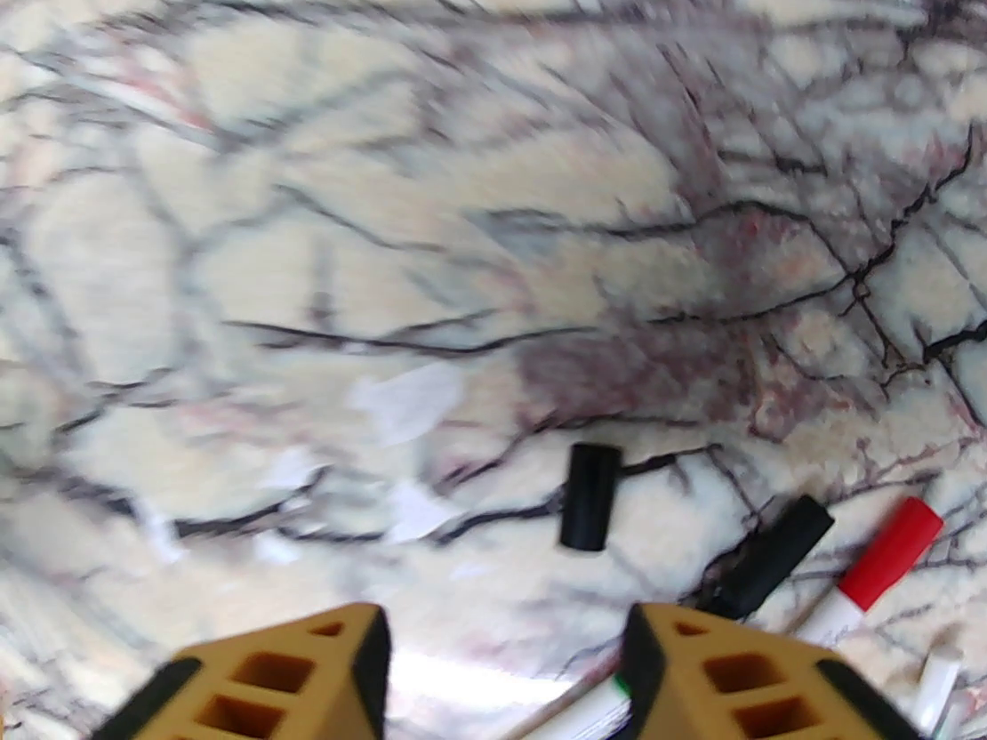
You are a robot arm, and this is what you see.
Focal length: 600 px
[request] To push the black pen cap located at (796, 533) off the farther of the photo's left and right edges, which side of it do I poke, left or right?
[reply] right
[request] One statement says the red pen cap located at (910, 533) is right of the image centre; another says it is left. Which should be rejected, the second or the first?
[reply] the second
